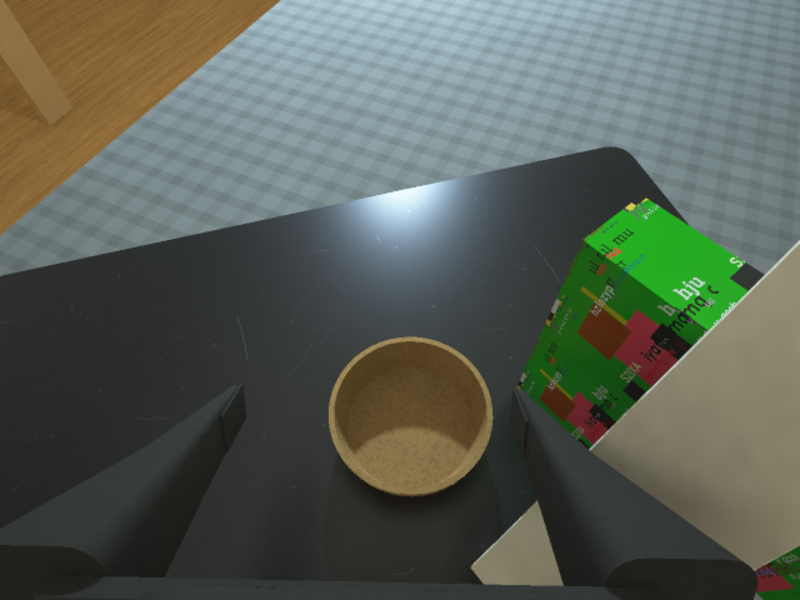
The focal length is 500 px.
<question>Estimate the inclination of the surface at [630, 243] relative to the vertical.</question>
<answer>90°.</answer>
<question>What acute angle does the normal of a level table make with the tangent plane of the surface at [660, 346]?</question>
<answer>0°.</answer>
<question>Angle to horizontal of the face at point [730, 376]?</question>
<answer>62°.</answer>
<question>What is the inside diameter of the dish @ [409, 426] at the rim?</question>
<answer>7.0 centimeters.</answer>
